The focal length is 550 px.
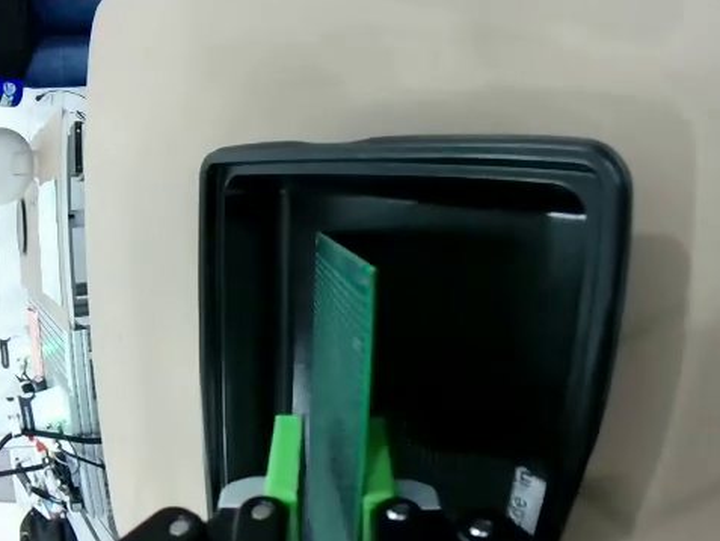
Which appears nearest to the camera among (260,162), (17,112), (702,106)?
(702,106)

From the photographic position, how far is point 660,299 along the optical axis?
11.3 cm

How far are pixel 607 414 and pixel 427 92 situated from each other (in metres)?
0.106

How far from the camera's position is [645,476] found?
11.5cm

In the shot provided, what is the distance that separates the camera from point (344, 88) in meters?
0.190

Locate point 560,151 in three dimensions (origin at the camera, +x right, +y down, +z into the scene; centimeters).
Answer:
(4.0, -2.4, 10.0)

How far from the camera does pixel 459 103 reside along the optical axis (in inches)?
6.01

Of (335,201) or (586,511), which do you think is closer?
(586,511)

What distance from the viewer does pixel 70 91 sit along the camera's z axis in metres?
2.626

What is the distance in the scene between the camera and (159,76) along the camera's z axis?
1.065 feet

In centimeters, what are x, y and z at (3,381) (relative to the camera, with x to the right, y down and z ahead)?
(-150.9, 45.7, 190.7)

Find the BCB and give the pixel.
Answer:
(343, 378)

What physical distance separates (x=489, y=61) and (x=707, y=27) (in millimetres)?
63

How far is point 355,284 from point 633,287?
68 mm

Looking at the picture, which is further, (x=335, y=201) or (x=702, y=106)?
(x=335, y=201)

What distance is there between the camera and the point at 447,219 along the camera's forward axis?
0.496 ft

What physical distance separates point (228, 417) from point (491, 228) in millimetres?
118

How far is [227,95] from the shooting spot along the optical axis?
25.5 centimetres
